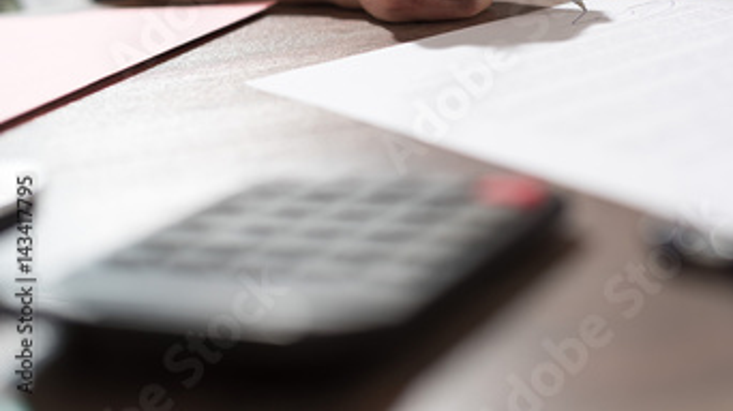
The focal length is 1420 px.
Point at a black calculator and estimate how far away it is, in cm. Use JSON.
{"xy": [303, 266], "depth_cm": 34.5}
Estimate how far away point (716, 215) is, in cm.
35.2
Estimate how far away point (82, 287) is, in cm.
34.4
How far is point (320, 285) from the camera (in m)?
0.337
